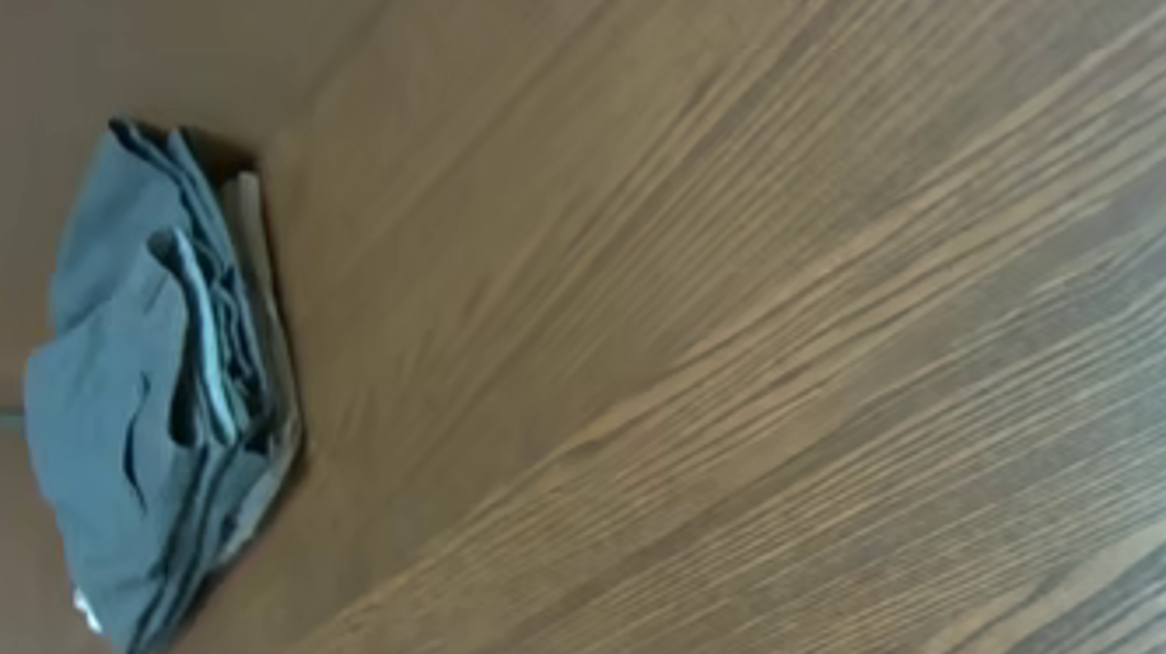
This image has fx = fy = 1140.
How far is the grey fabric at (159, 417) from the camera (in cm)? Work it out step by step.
Actual size ≈ 31.5 cm
Edges: (100, 144), (198, 596)
Apparent size = sqrt((198 - 100)^2 + (596 - 144)^2) = 463 px
Distance from the camera = focal length * actual size / apparent size = 1140 * 31.5 / 463 = 77.6 cm
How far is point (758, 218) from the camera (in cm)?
50.5
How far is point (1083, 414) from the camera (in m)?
0.39
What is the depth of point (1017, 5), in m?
0.43
